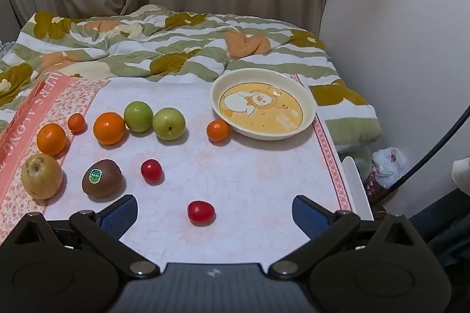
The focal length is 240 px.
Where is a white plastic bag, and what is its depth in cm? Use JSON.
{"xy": [389, 162], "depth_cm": 70.8}
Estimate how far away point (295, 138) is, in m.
0.416
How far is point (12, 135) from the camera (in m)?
0.387
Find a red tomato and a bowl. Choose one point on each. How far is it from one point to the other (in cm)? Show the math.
Red tomato: pixel (201, 212), depth ≈ 29.9 cm
Bowl: pixel (264, 104), depth ≈ 46.8 cm
Gap across the image ≈ 19.9 cm
Depth gap = 46.8 - 29.9 = 16.9 cm
Straight-line distance = √(gap across the image² + depth gap²) = √(19.9² + 16.9²) = 26.1 cm
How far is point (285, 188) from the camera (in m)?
0.349
